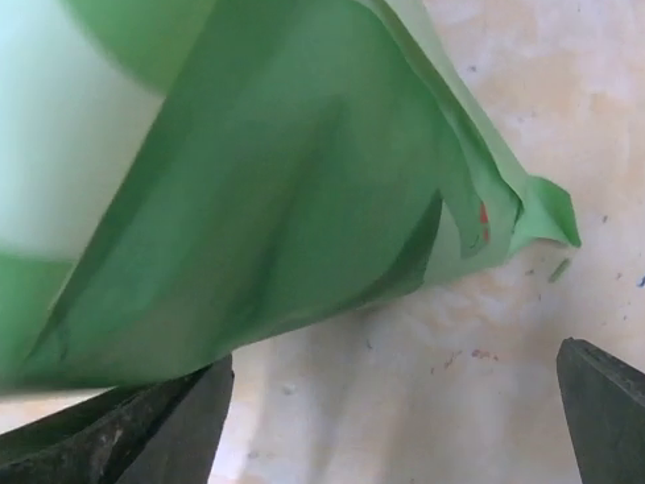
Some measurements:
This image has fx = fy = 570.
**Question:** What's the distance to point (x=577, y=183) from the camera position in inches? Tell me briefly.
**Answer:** Around 6.7 in.

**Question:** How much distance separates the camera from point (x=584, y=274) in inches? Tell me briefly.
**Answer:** About 6.4 in.

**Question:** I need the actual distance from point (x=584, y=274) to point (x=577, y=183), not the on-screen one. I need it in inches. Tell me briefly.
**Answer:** Estimated: 1.2 in.

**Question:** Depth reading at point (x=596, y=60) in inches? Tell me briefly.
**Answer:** Around 7.1 in.

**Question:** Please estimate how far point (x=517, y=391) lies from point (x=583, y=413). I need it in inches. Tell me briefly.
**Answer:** 1.5 in

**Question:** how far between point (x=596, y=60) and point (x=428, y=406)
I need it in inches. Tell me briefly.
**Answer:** Around 4.9 in, point to point.

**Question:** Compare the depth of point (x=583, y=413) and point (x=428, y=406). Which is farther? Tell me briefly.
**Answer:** Point (x=428, y=406) is further.

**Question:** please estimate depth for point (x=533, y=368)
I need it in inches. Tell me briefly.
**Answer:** Roughly 6.3 in from the viewpoint.

